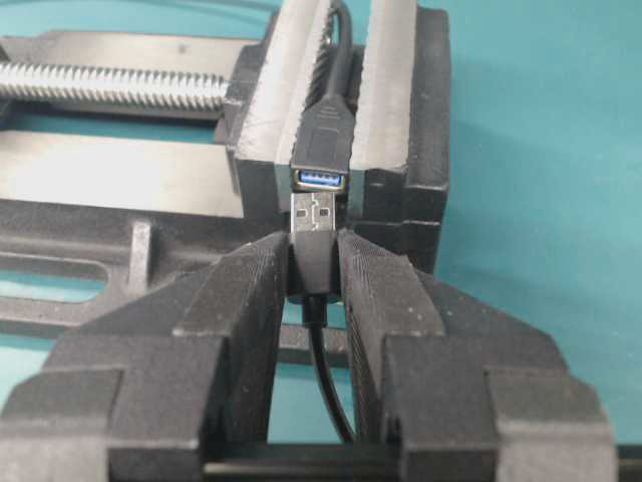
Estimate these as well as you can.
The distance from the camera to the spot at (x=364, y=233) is 22cm.
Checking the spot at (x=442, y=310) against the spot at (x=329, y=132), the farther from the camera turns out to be the spot at (x=329, y=132).
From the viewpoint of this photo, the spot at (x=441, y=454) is 7cm away.
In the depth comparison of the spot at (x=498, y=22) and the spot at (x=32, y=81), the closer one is the spot at (x=32, y=81).
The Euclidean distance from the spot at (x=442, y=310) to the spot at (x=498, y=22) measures 31cm.
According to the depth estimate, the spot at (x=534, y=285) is 24cm from the camera.
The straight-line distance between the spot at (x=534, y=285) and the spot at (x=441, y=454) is 18cm.
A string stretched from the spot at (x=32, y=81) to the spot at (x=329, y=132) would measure 13cm.
